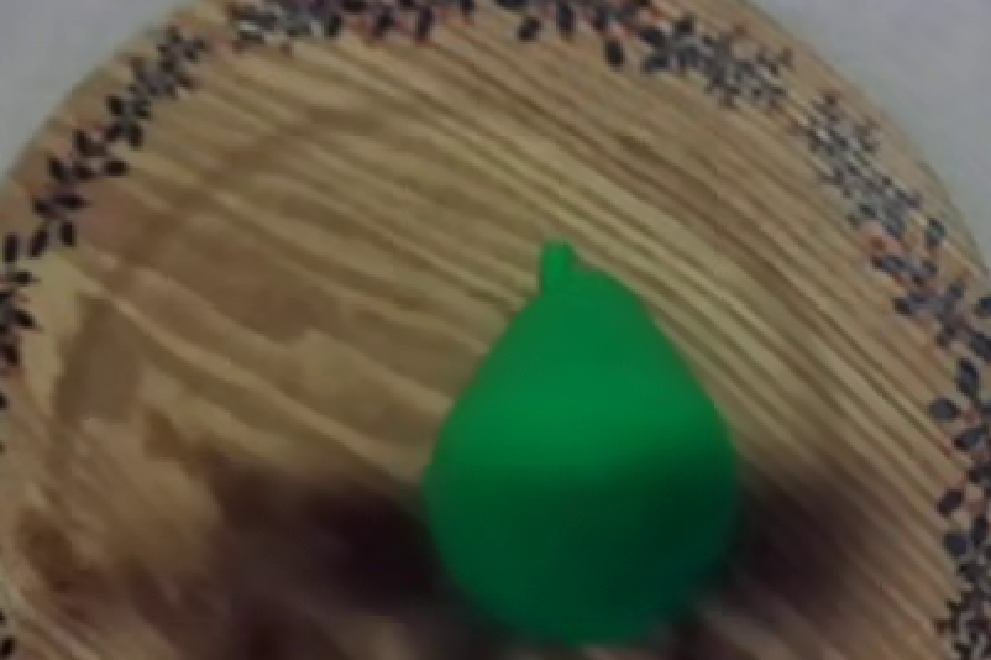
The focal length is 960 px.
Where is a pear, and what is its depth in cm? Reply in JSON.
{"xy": [579, 483], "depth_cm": 18.9}
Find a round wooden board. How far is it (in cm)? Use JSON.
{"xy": [245, 278], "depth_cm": 25.4}
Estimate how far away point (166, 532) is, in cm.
26.3
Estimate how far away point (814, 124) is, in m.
0.218
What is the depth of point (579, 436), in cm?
18.9
